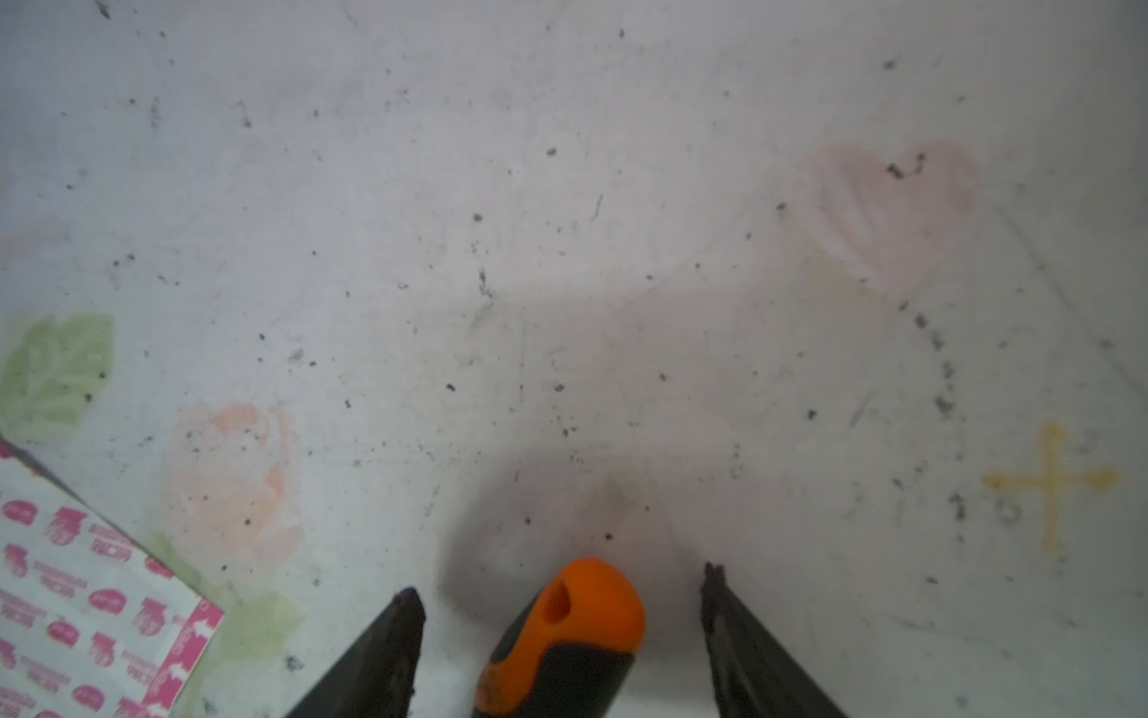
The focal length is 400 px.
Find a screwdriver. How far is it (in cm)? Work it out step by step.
Pixel: (559, 662)
Edges: (511, 625), (620, 684)
Apparent span = sqrt((620 - 511)^2 + (684 - 625)^2) = 124 px
Actual span: about 2.5 cm
Depth = focal length * actual span / apparent span = 400 * 2.5 / 124 = 8.1 cm
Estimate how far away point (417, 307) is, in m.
0.101
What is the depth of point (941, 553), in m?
0.091
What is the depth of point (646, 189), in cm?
9.4
